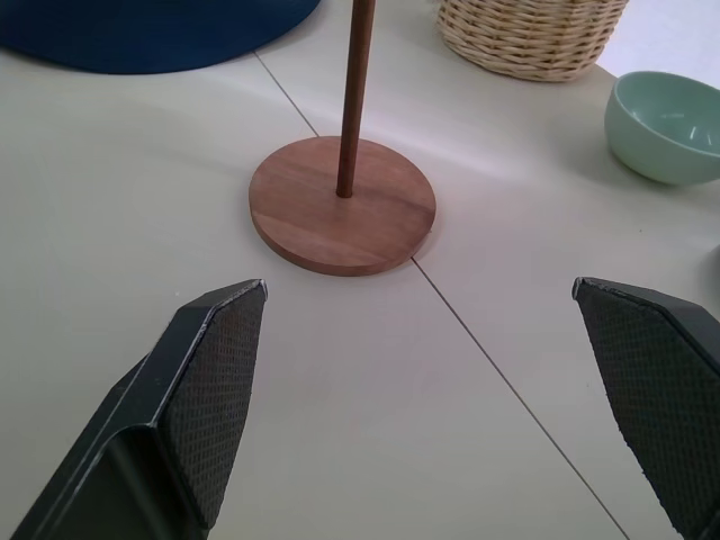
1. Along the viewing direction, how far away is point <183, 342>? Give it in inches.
~2.7 inches
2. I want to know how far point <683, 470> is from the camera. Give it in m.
~0.068 meters
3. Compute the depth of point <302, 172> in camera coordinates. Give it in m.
~0.337 meters
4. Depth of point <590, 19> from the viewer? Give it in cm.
~45.3 centimeters
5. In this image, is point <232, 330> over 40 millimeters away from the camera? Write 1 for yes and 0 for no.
1
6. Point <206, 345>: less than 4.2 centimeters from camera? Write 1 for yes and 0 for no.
0
